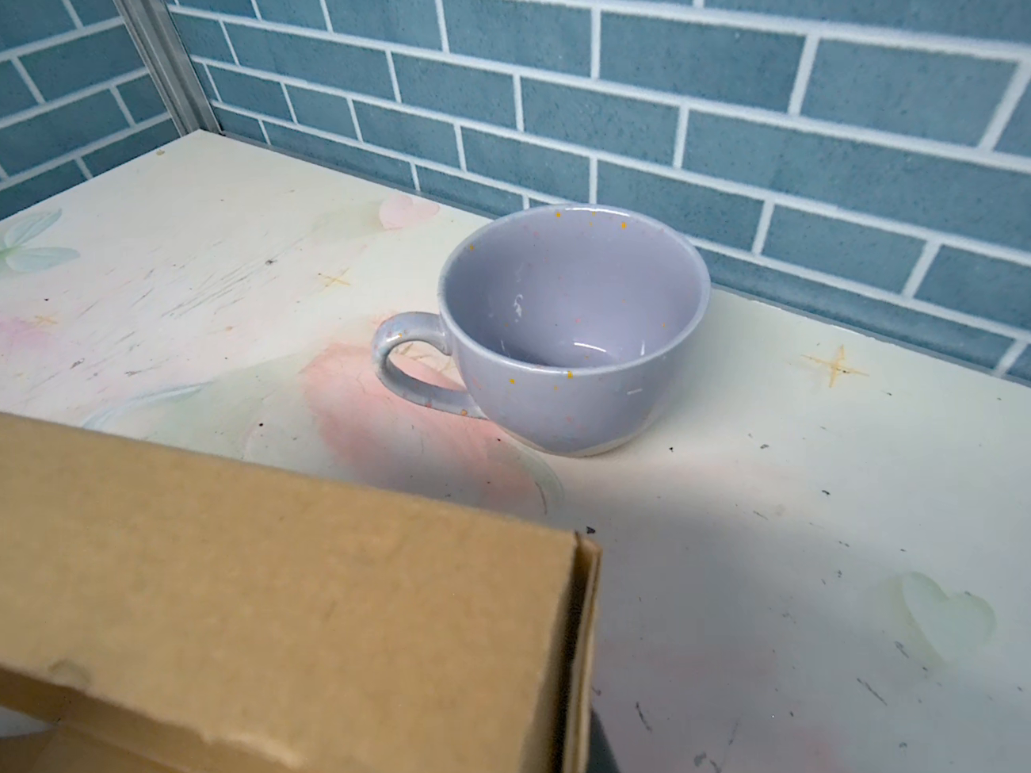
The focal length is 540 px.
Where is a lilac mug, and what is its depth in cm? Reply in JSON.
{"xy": [571, 292], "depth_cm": 29.5}
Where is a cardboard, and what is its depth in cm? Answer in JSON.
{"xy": [302, 658], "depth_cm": 7.4}
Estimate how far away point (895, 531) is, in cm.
24.0
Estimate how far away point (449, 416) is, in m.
0.296
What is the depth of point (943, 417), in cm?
28.0
